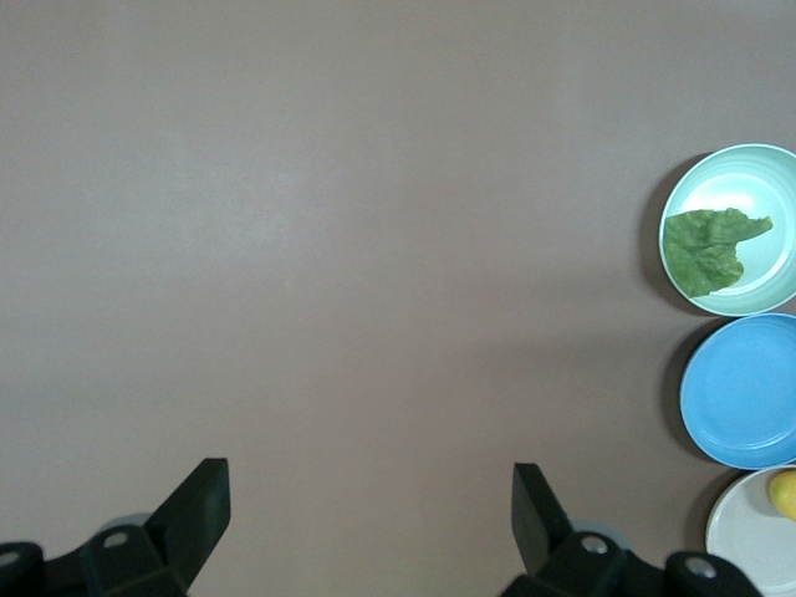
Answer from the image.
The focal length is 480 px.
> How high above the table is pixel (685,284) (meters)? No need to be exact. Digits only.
0.02
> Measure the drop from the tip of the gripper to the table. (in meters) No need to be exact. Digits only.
0.43
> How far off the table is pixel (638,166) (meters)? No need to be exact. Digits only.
0.00
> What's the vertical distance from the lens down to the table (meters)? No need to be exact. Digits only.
0.59
